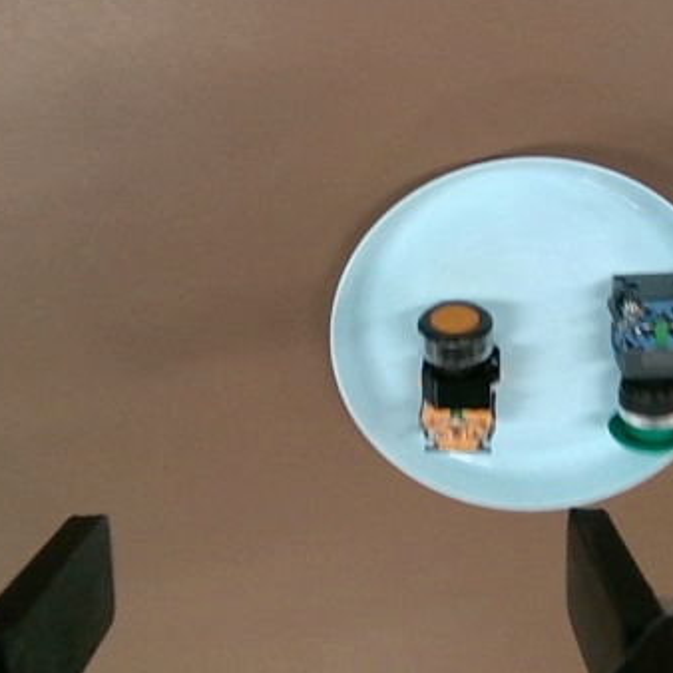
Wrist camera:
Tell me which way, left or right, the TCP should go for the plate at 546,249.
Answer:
right
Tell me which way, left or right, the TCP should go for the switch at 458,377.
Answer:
right
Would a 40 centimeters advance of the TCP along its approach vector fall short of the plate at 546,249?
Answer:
no
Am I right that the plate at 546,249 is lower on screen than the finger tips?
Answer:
no
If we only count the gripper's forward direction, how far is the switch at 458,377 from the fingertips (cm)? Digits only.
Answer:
18.5
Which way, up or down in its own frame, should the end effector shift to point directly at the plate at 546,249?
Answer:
up
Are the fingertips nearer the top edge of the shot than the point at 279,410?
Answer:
no
